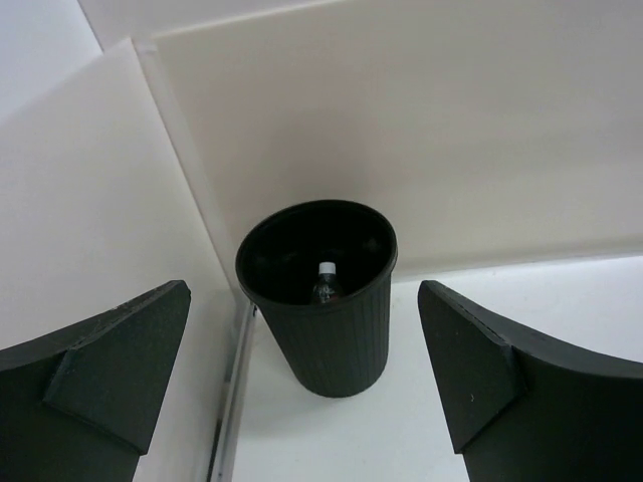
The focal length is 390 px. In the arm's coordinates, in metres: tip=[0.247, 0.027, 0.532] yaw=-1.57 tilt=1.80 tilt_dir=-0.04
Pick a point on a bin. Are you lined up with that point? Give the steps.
Bin: pixel (332, 341)
Where the gripper would land if lowered straight down: below the picture
Offset right in the picture ≈ -0.039 m
Offset up in the picture ≈ 0.244 m
Picture right, in the arm's axes = (cos(yaw), sin(yaw)) = (cos(-1.57), sin(-1.57)) = (0.001, -1.000)
Picture up, in the arm's axes = (-sin(yaw), cos(yaw)) = (1.000, 0.001)
Move = offset right × picture right + offset up × picture up = -0.039 × (0.001, -1.000) + 0.244 × (1.000, 0.001) = (0.244, 0.039) m
New position = tip + move = (0.247, 0.027) + (0.244, 0.039) = (0.491, 0.066) m
Distance to move = √(0.244² + 0.039²) = 0.247 m
Lined up (within 0.02 m)? 0.247 ≥ 0.02, so no
